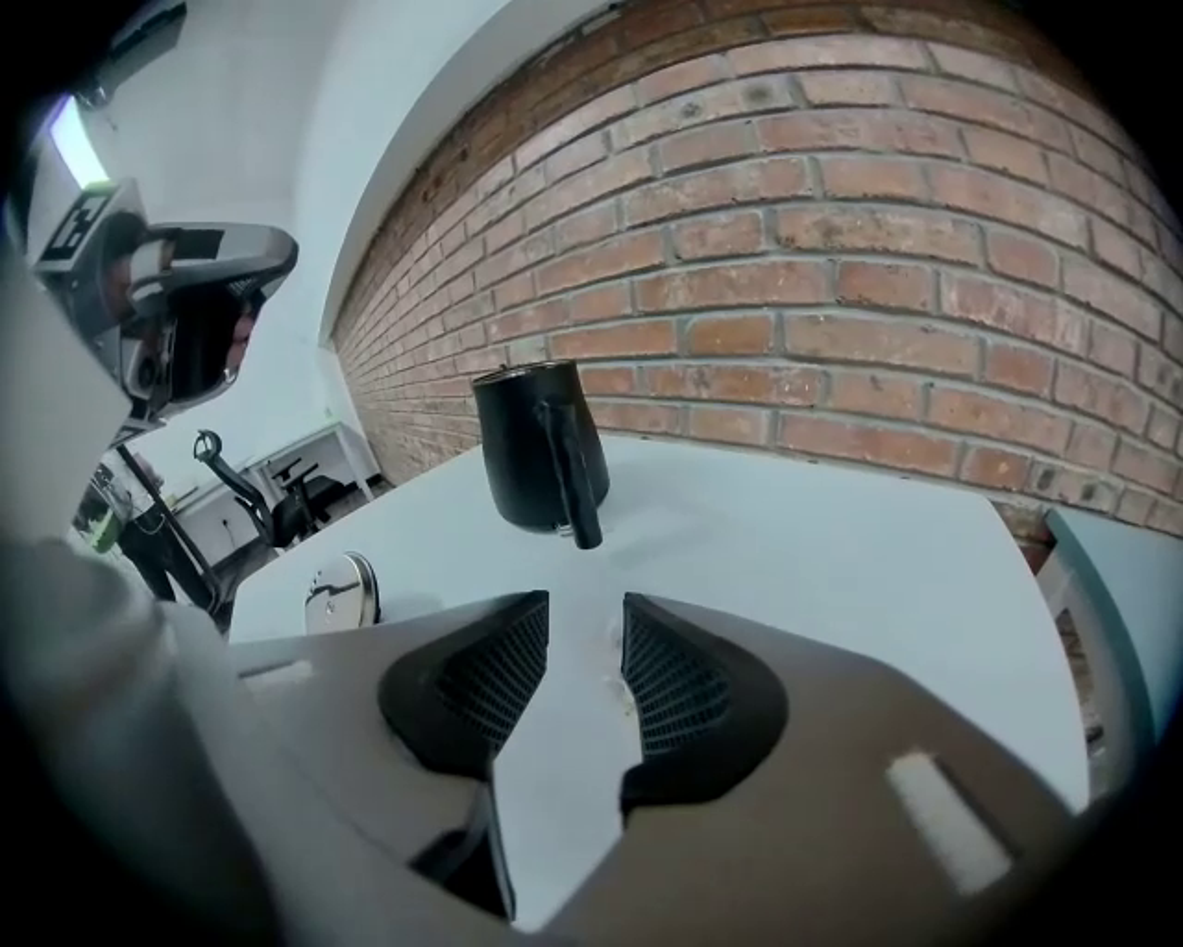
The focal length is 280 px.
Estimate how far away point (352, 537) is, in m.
0.304
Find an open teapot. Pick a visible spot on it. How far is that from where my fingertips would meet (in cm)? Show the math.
Where the fingertips would meet: at (573, 594), depth ≈ 10.7 cm
Open teapot: at (538, 470), depth ≈ 23.9 cm
Forward = object depth - fingertip depth = 23.9 - 10.7 = 13.2 cm
Right of the fingertips ≈ -3.8 cm
Down from the fingertips ≈ -4.7 cm
Distance = sqrt(forward^2 + right^2 + down^2) = sqrt(13.2^2 + (-3.8)^2 + (-4.7)^2) = 14.5 cm
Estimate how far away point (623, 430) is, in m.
0.450
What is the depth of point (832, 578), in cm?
15.9
